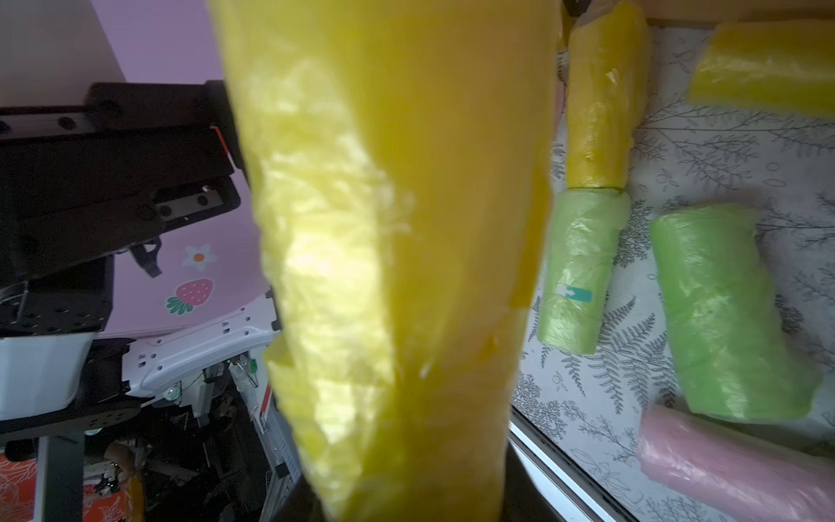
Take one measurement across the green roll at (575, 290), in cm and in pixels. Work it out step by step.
True span ≈ 13.8 cm
Endpoints: (564, 350), (595, 189)
Apparent span = √((595 - 564)² + (350 - 189)²) = 164 px
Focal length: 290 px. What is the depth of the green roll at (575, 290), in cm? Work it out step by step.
Distance = focal length · true span / apparent span = 290 · 13.8 / 164 = 24.4 cm
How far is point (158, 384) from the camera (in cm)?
37.6
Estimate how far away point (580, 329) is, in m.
0.262
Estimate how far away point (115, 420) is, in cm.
36.6
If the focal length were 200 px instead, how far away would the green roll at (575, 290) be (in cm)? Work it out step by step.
Distance = focal length · true span / apparent span = 200 · 13.8 / 164 = 16.8 cm
